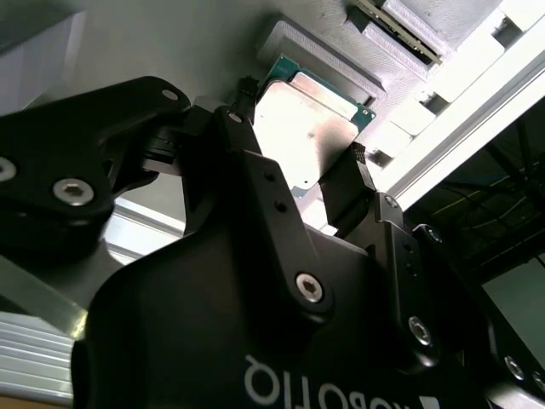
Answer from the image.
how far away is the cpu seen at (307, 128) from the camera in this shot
about 14.8 centimetres

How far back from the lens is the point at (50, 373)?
about 39.9 centimetres

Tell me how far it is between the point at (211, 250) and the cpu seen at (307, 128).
about 9.0 centimetres

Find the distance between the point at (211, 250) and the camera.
about 7.5 centimetres

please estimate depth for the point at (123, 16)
about 13.8 centimetres

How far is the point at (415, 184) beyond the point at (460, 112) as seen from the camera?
about 3.0 centimetres

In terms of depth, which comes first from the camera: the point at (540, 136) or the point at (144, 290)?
the point at (144, 290)

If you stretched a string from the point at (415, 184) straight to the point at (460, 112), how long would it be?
about 4.8 centimetres

